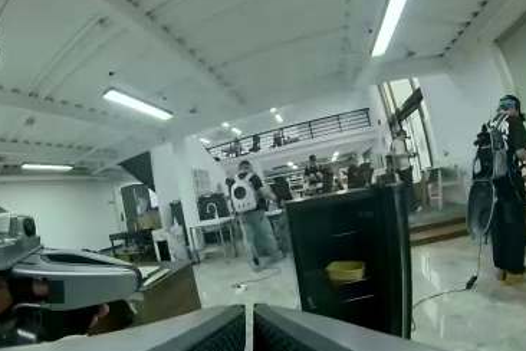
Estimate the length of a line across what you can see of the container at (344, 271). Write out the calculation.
Actual size ≈ 16.1 cm
Edges: (326, 272), (364, 272)
Size in the image = 364 − 326 = 38 px
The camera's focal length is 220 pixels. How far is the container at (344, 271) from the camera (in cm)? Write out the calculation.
Depth = focal length × actual size ÷ size in the image = 220 × 16.1 ÷ 38 = 93.2 cm
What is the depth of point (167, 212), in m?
4.69
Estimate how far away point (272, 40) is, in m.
2.27
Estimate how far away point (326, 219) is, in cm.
88.9
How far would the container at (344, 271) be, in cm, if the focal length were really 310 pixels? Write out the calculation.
Depth = focal length × actual size ÷ size in the image = 310 × 16.1 ÷ 38 = 131.3 cm
